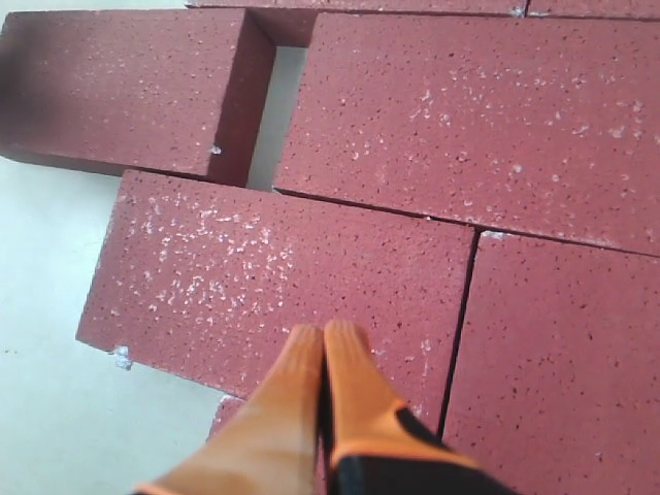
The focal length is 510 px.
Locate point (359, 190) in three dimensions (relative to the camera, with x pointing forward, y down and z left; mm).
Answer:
(293, -20, -18)

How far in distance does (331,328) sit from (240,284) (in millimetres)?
202

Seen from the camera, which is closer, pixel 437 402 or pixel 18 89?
pixel 437 402

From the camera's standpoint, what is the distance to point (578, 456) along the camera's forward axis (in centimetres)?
22.8

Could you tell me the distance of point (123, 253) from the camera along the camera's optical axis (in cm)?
34.2

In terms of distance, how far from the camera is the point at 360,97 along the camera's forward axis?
30.5 cm

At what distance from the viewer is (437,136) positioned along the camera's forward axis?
0.282 meters

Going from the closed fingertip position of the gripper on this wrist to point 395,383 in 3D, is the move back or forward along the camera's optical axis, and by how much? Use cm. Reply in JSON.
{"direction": "forward", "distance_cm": 14.3}

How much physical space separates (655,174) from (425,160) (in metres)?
0.109

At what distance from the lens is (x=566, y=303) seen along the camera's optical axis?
24.2 centimetres

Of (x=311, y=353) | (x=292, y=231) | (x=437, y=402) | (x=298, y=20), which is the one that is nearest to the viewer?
(x=311, y=353)

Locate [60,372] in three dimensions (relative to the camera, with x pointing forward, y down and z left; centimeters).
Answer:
(40.6, 11.7, 21.2)

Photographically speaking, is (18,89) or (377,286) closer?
(377,286)

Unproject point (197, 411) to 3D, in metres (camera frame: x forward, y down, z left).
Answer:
(0.355, 0.129, 0.091)

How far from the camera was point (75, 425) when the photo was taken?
0.390 meters

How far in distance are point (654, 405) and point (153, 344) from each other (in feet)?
0.885

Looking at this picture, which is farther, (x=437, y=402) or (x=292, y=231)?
(x=292, y=231)

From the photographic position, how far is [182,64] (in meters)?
0.359

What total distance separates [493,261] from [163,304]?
7.93 inches

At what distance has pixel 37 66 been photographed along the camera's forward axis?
1.351 feet

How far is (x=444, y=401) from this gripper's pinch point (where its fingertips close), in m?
0.156

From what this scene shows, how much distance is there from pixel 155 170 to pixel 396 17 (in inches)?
7.42

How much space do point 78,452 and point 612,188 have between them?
15.65 inches

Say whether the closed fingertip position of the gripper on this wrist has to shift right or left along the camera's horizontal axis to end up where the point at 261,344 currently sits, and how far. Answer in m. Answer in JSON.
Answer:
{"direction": "left", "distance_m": 0.038}

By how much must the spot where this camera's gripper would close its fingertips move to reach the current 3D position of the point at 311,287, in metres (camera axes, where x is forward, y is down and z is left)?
(0.170, 0.004, 0.009)

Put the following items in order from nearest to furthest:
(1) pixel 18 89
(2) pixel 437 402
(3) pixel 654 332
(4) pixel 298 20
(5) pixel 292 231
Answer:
1. (3) pixel 654 332
2. (2) pixel 437 402
3. (5) pixel 292 231
4. (4) pixel 298 20
5. (1) pixel 18 89

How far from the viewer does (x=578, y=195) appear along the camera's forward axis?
25.1 cm
